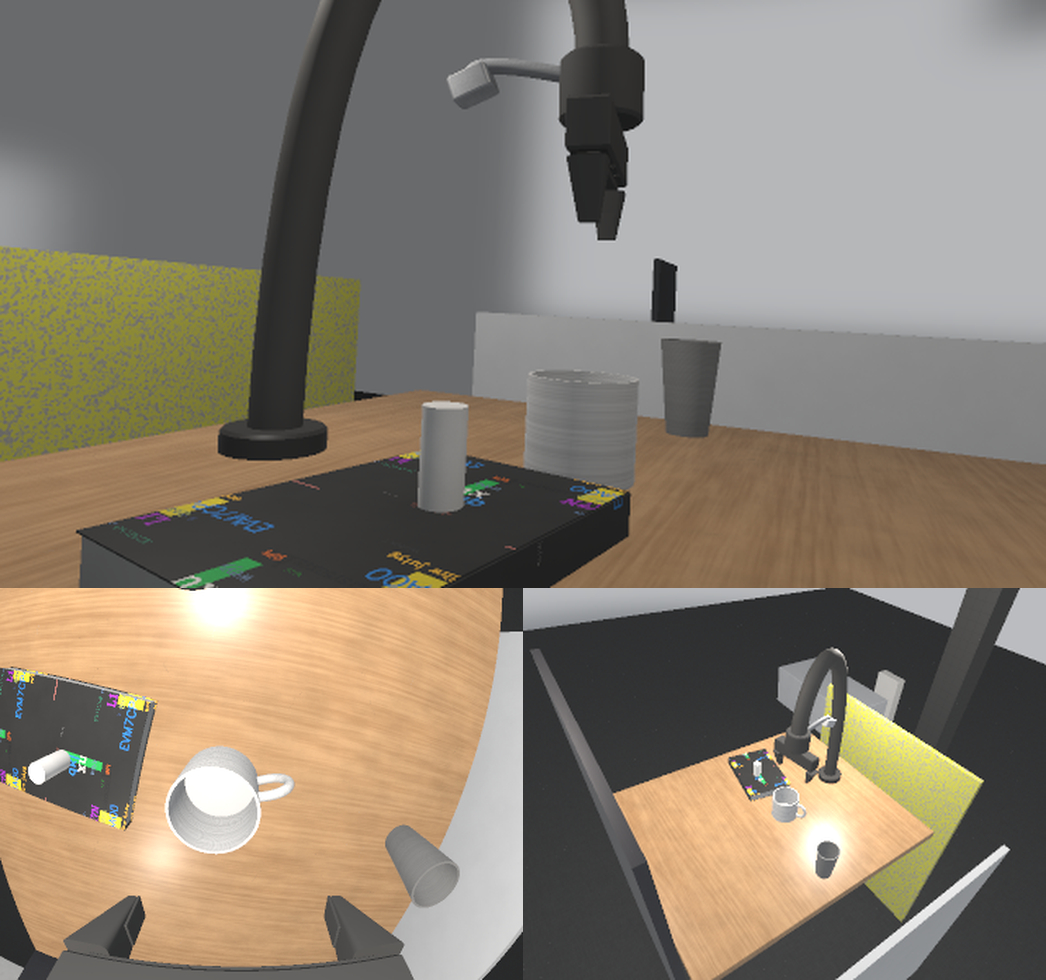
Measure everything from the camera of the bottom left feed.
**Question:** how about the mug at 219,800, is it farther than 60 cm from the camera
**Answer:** no

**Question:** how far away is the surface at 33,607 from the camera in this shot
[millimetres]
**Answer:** approximately 246 mm

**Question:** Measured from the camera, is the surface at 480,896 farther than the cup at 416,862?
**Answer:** yes

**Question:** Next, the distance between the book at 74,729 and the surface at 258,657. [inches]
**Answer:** approximately 8.7 in

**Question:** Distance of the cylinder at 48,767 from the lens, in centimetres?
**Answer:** approximately 24.9 cm

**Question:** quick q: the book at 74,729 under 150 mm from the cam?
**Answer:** no

